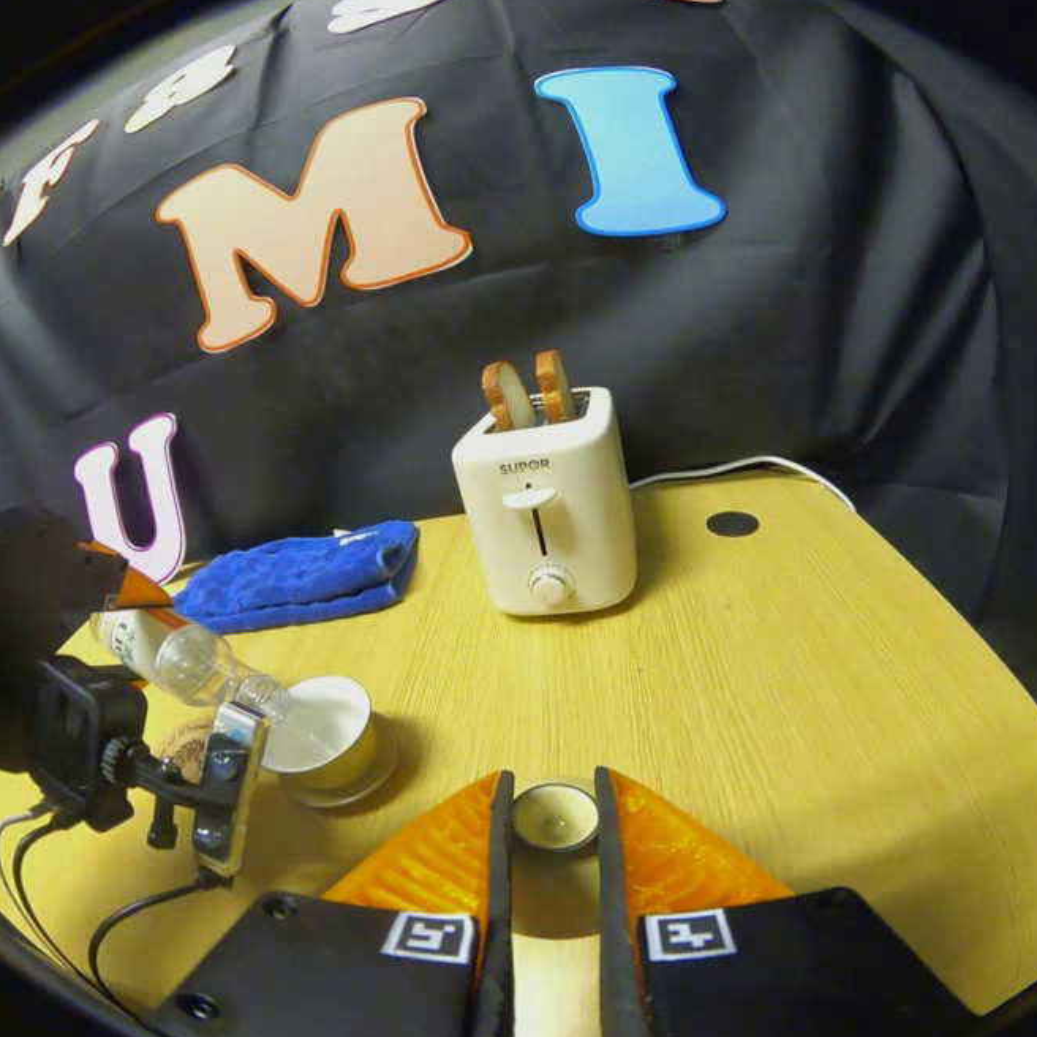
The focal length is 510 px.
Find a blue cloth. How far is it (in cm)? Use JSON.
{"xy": [296, 579], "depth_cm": 53.8}
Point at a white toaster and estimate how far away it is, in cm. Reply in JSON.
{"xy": [543, 481], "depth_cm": 35.5}
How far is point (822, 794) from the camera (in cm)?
21.8
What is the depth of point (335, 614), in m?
0.495
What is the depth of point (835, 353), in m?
0.483
